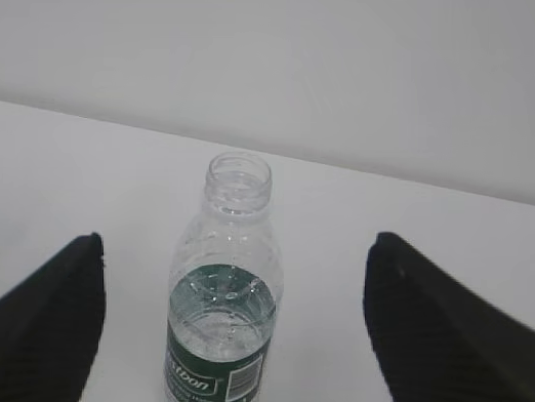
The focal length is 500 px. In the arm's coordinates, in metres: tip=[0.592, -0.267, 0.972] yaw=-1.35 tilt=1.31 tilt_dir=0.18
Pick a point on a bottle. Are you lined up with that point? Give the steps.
Bottle: pixel (227, 269)
Going straight down, the gripper lands: below the picture
Gap right in the picture ≈ 0.014 m
Gap up in the picture ≈ 0.070 m
Picture right, in the arm's axes = (cos(yaw), sin(yaw)) = (cos(-1.35), sin(-1.35)) = (0.219, -0.976)
Picture up, in the arm's axes = (-sin(yaw), cos(yaw)) = (0.976, 0.219)
Move = gap right × picture right + gap up × picture up = 0.014 × (0.219, -0.976) + 0.070 × (0.976, 0.219) = (0.071, 0.002) m
Target = tip + move = (0.592, -0.267) + (0.071, 0.002) = (0.663, -0.265) m
Distance to move = √(0.071² + 0.002²) = 0.071 m
Lined up (within 0.02 m)? 0.071 ≥ 0.02, so no
